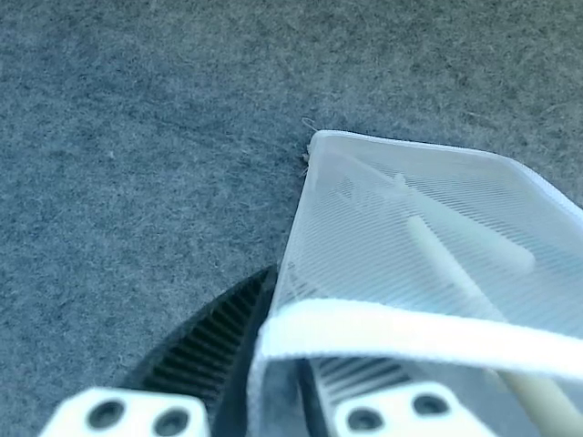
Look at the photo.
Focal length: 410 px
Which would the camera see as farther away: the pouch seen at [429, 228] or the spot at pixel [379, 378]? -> Probably the pouch seen at [429, 228].
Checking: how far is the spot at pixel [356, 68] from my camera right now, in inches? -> Around 10.9 in.
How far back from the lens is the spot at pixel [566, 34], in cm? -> It's 27.7 cm away.
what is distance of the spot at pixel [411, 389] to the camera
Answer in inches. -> Estimated at 3.0 in.
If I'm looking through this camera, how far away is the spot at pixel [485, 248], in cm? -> Looks like 24.2 cm.
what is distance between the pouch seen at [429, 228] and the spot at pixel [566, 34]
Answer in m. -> Approximately 0.168 m.
